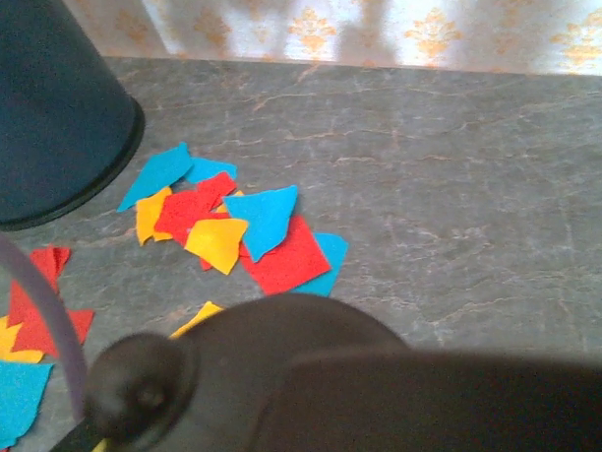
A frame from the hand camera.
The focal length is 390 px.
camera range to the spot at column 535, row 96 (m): 0.38
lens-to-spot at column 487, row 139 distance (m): 0.36
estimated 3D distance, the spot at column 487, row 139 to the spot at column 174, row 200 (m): 0.31
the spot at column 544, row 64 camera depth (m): 0.39
